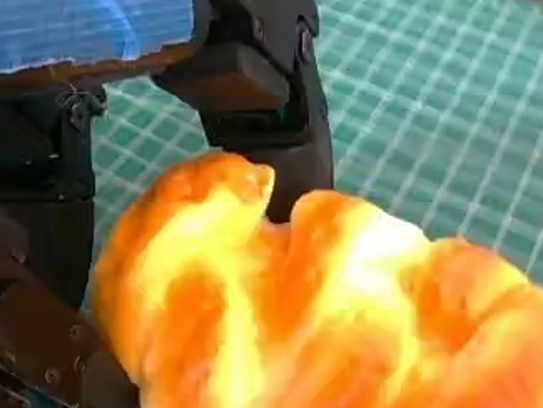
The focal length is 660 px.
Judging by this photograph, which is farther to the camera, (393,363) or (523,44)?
(523,44)

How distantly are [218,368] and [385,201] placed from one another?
10.3cm

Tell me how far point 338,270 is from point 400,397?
0.82 inches

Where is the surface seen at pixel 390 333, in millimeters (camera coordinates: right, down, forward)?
(18, 20, 105)

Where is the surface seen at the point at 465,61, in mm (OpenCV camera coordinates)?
(67, -50, 235)

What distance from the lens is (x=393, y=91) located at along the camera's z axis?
0.22 metres

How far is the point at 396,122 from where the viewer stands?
21.5 centimetres

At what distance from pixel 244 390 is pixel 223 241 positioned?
25 mm

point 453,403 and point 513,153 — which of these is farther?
point 513,153

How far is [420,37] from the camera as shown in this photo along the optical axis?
241 millimetres

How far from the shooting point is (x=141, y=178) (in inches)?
7.64

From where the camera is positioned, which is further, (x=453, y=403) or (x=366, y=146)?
(x=366, y=146)

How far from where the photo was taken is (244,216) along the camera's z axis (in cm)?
11.5

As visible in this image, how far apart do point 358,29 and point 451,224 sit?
86mm

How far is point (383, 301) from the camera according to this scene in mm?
108

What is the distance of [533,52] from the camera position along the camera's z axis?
0.24m

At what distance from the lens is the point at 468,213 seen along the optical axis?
19.7 centimetres
